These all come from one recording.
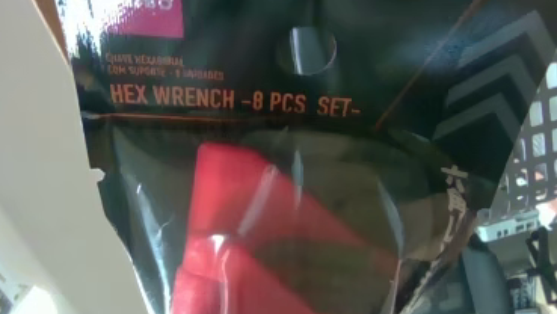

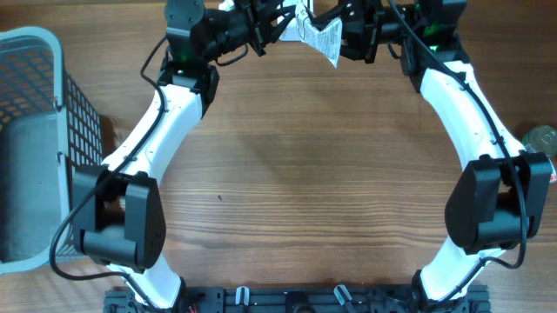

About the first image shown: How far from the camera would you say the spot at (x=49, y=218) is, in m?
2.72 m

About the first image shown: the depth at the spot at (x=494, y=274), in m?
2.47 m

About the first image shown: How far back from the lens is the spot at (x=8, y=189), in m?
2.64 m

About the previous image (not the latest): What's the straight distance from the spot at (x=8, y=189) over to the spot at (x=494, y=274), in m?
2.62 m

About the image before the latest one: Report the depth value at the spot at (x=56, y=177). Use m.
2.64 m

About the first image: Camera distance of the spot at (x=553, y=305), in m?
2.60 m

